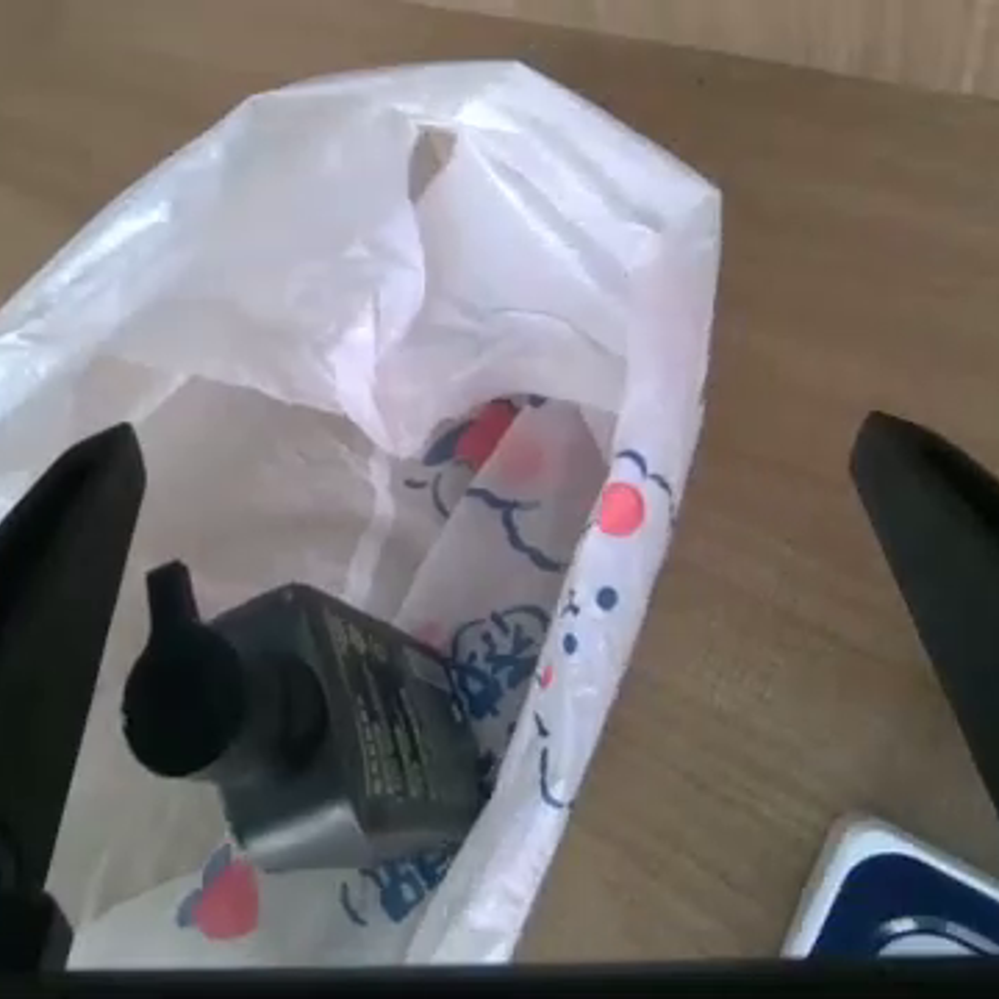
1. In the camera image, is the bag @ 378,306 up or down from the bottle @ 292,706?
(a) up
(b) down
(a)
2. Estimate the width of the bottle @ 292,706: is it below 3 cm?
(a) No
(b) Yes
(a)
